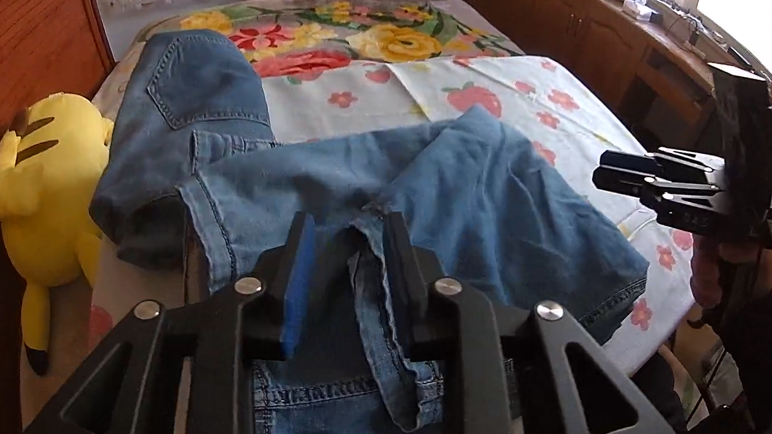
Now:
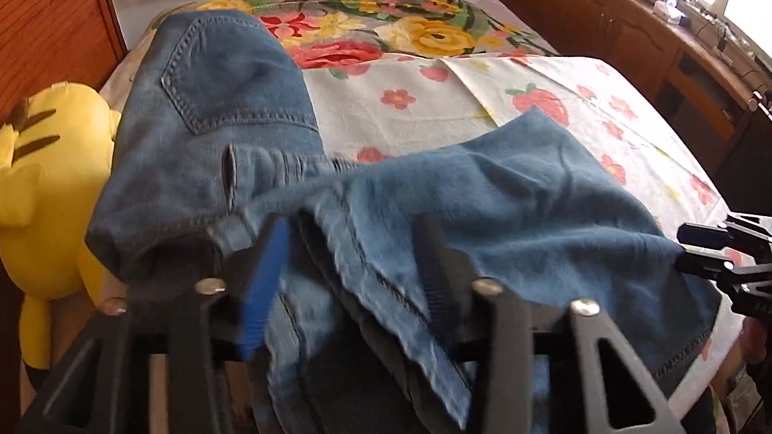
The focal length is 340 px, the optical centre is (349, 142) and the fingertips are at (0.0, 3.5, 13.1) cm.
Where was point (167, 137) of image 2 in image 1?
[153, 132]
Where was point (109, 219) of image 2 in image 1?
[109, 190]
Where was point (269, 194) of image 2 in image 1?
[219, 161]
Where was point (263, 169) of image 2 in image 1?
[217, 146]
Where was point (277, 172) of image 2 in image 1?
[226, 148]
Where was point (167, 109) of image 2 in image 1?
[153, 111]
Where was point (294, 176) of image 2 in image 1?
[239, 151]
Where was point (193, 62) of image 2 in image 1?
[172, 73]
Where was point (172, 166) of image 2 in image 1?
[157, 151]
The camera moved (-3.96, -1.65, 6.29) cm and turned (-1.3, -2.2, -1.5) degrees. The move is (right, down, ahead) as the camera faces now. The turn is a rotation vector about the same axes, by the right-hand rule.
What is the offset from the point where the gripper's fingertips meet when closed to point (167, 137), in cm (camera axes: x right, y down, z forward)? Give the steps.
Match in image 1: (153, 132)
Lens distortion: too large to triangulate
Depth by eye ≈ 21.7 cm
Right of the camera ≈ -12.9 cm
Down from the camera ≈ -0.4 cm
From the fingertips = (right, down, depth) - fingertips = (-12.9, -0.4, 21.7) - (0.0, 3.5, 13.1) = (-12.9, -3.9, 8.6) cm
Between the fingers? no
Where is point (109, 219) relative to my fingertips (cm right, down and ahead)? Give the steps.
Match in image 1: (109, 190)
Lens distortion: too large to triangulate
Depth by eye ≈ 15.2 cm
Right of the camera ≈ -13.5 cm
Down from the camera ≈ 4.3 cm
From the fingertips = (right, down, depth) - fingertips = (-13.5, 4.3, 15.2) - (0.0, 3.5, 13.1) = (-13.5, 0.8, 2.1) cm
Between the fingers? no
